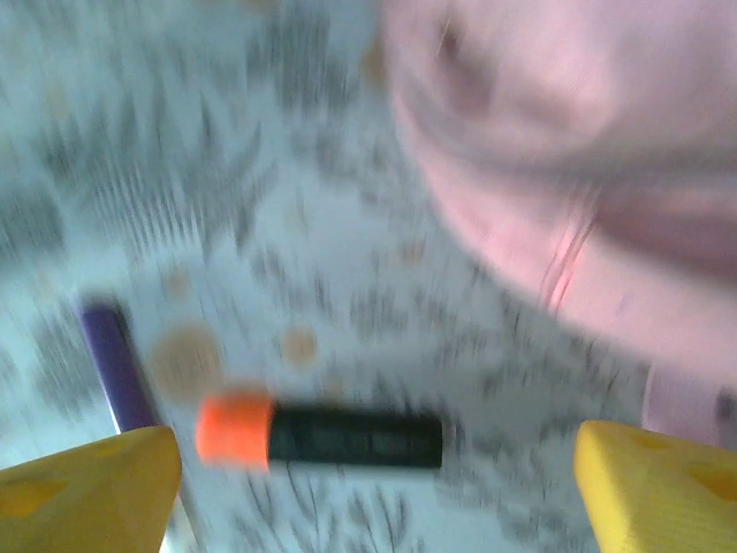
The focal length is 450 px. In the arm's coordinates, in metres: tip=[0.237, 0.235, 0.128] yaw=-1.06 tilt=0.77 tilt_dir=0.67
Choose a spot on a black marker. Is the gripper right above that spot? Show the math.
Black marker: at (334, 436)
Going straight down, the gripper lands at: (412, 436)
Offset right in the image: about -0.032 m
Offset up in the image: about 0.001 m
Image right, in the arm's axes = (cos(yaw), sin(yaw)) = (cos(-1.06), sin(-1.06)) = (0.489, -0.872)
Image up, in the arm's axes = (-sin(yaw), cos(yaw)) = (0.872, 0.489)
Move = offset right * image right + offset up * image up = -0.032 * (0.489, -0.872) + 0.001 * (0.872, 0.489) = (-0.015, 0.028) m
Target = tip + move = (0.237, 0.235) + (-0.015, 0.028) = (0.222, 0.263) m
Length of the move = sqrt((-0.015)^2 + 0.028^2) = 0.032 m
Lined up (within 0.02 m)? 0.032 >= 0.02, so no
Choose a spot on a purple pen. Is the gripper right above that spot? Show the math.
Purple pen: at (116, 369)
Going straight down, the gripper lands at: (412, 436)
Offset right in the image: about -0.140 m
Offset up in the image: about 0.032 m
Image right, in the arm's axes = (cos(yaw), sin(yaw)) = (cos(-1.06), sin(-1.06)) = (0.489, -0.872)
Image up, in the arm's axes = (-sin(yaw), cos(yaw)) = (0.872, 0.489)
Move = offset right * image right + offset up * image up = -0.140 * (0.489, -0.872) + 0.032 * (0.872, 0.489) = (-0.041, 0.138) m
Target = tip + move = (0.237, 0.235) + (-0.041, 0.138) = (0.196, 0.373) m
Length of the move = sqrt((-0.041)^2 + 0.138^2) = 0.144 m
Lined up (within 0.02 m)? 0.144 >= 0.02, so no
